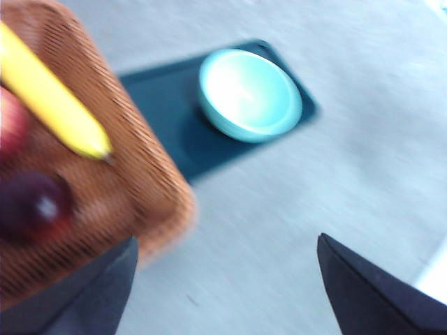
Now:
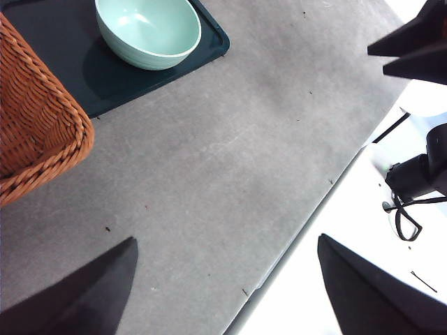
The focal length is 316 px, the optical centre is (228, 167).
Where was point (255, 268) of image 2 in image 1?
out of view
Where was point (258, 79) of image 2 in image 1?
[346, 147]
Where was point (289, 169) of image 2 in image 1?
[379, 247]
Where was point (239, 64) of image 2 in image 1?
[327, 131]
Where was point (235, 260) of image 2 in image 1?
out of view
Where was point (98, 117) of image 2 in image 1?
[194, 185]
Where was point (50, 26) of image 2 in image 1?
[160, 99]
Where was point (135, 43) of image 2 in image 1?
[230, 113]
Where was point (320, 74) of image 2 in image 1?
[413, 140]
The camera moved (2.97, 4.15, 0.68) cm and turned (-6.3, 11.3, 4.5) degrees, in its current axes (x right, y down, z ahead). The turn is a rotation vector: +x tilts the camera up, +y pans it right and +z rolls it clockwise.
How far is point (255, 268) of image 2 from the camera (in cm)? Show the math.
In image 1: out of view, so can't triangulate
Depth ≈ 36.5 cm
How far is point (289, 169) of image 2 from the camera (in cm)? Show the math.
In image 1: (379, 247)
Lens distortion: small
Corrected for the turn = (379, 247) rotated by (6.3, -11.3, -4.5) degrees = (310, 198)
Parallax in y = 198 - 169 = 29 px
Pixels from centre = 198 - 167 = 31 px
Depth = (focal length · move down - pixels from centre · move ahead) / parallax = (316 · 4.15 - 31 · 0.68) / 29 = (1311.4 - 21.08) / 29 = 1290.32 / 29 = 44.5 cm
